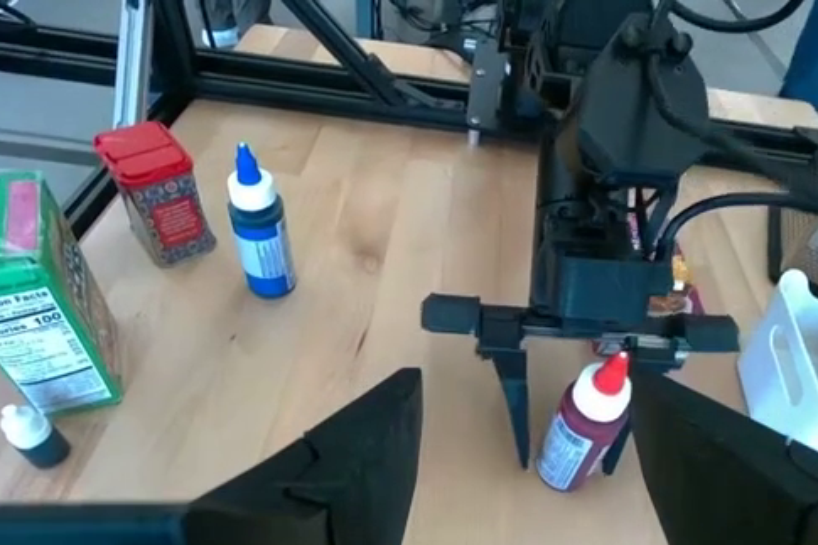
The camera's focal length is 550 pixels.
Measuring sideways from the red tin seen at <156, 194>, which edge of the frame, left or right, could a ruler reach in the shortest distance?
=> left
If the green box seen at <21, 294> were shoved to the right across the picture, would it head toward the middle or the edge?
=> the middle
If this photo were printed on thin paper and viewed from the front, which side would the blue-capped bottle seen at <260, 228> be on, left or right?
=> left
